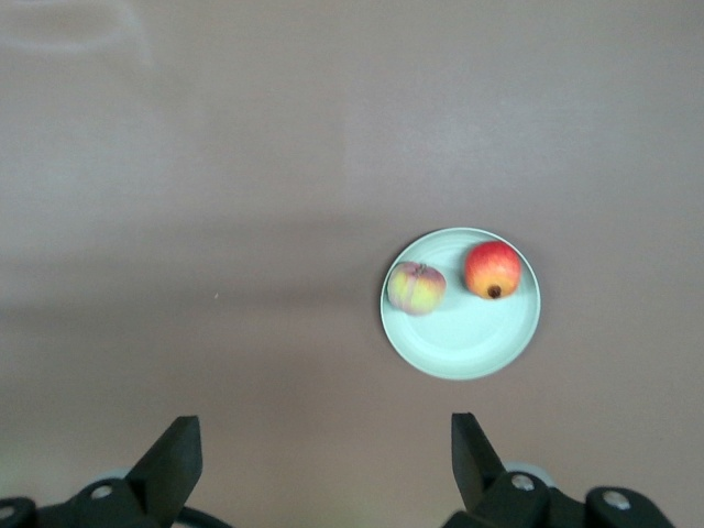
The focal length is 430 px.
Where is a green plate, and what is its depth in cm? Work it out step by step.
Pixel: (473, 336)
Edges: (381, 303), (539, 303)
Apparent size = 539 - 381 = 158 px
Real size ~ 22.9 cm
Distance from the camera = focal length * real size / apparent size = 430 * 22.9 / 158 = 62.3 cm
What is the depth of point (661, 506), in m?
0.67
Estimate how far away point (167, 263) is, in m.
0.68
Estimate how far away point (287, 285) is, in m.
0.66
